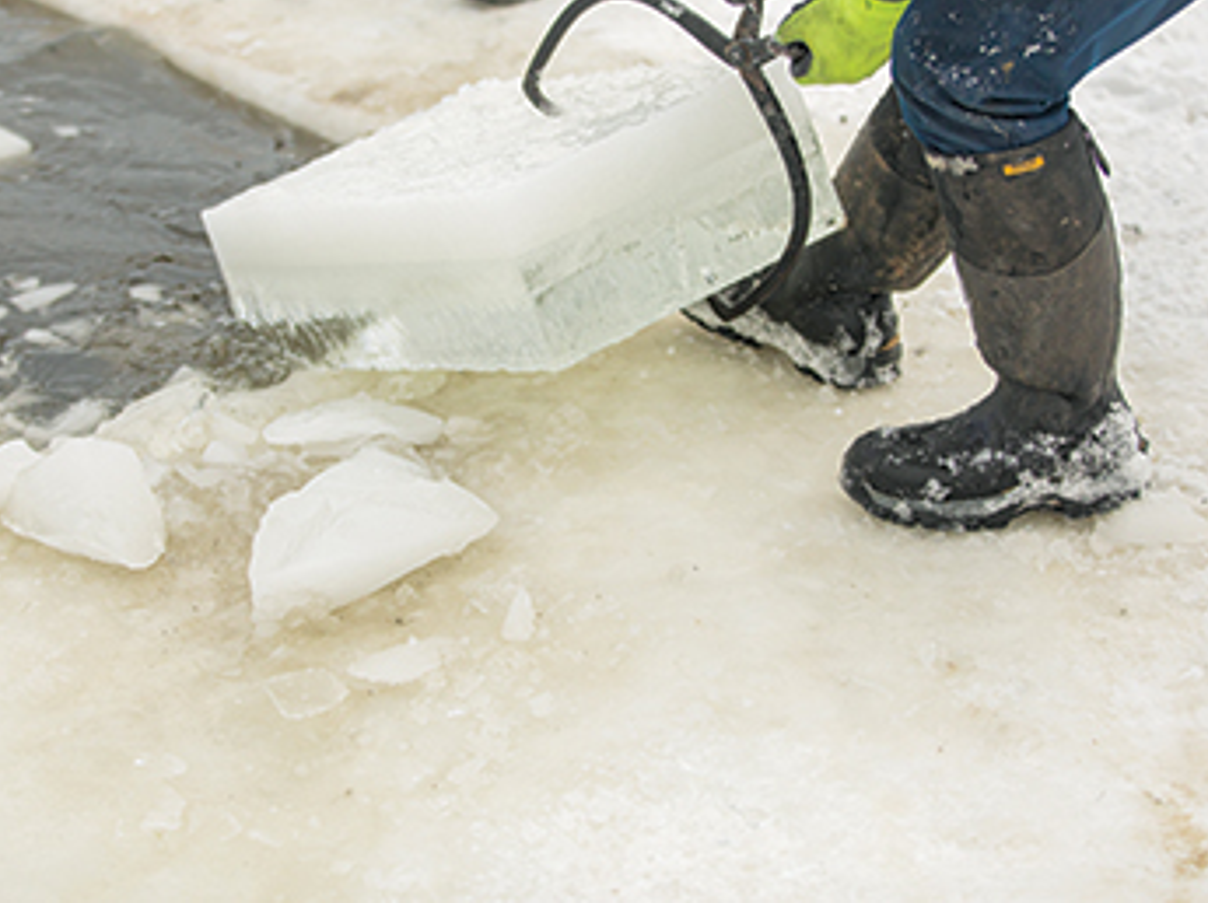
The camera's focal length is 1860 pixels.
### What's the camera's distance to the large ice block at <519, 225> (feet)? A rough figure will do.
6 ft

